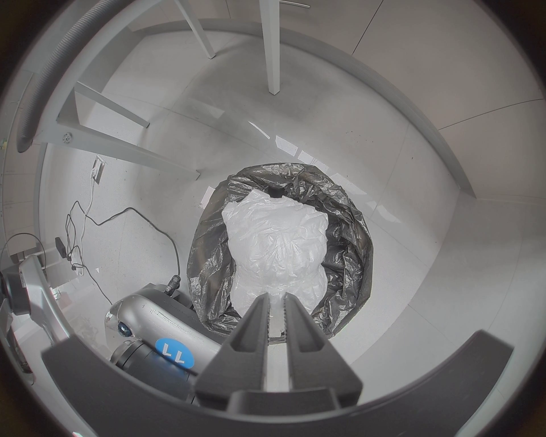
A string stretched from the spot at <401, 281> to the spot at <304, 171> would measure 66.6 cm.
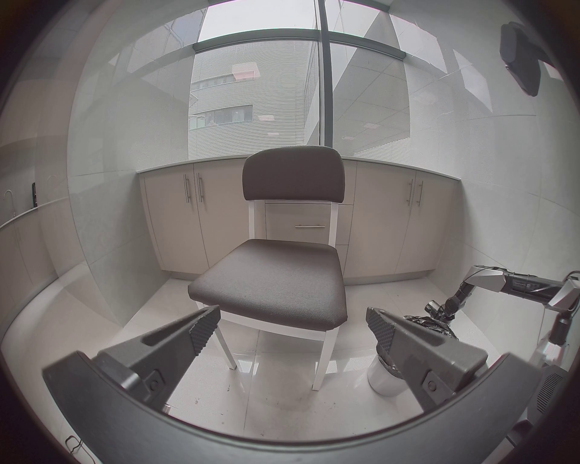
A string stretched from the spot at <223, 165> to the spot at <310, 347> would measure 93.2 cm.
